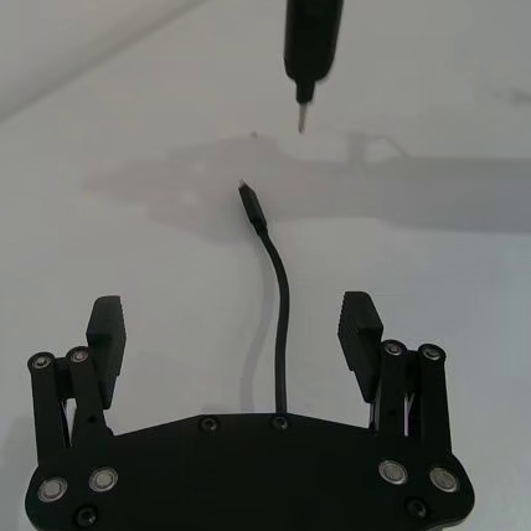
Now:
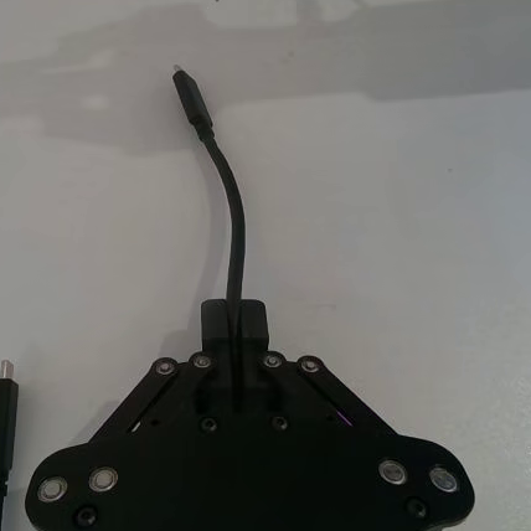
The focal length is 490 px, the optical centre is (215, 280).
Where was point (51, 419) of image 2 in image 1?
hidden
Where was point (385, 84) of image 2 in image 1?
[414, 215]
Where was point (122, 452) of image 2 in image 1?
on the gripper
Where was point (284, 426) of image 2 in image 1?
on the gripper
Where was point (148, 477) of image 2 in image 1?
on the gripper
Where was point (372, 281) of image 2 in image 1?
hidden
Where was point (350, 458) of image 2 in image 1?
on the gripper
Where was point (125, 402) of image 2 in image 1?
on the gripper
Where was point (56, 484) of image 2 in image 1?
on the gripper
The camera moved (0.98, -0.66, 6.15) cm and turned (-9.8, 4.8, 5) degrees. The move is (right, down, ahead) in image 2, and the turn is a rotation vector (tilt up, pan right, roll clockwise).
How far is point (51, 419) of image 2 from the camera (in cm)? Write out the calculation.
Same point in image 1: hidden, so can't triangulate
Depth by eye: about 18.4 cm
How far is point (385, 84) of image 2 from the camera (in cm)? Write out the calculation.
Same point in image 1: (414, 215)
Lens distortion: small
Without the rotation = (414, 215) rotated by (9.8, -4.8, -5) degrees = (365, 114)
Disparity in y = 114 - 84 = 30 px
Pixels from centre = 114 - 280 = -166 px
Depth = (focal length * move down - pixels from centre * move ahead) / disparity = (490 * (-0.66) - (-166) * 6.15) / 30 = (-323.4 - (-1020.9)) / 30 = 697.5 / 30 = 23.2 cm
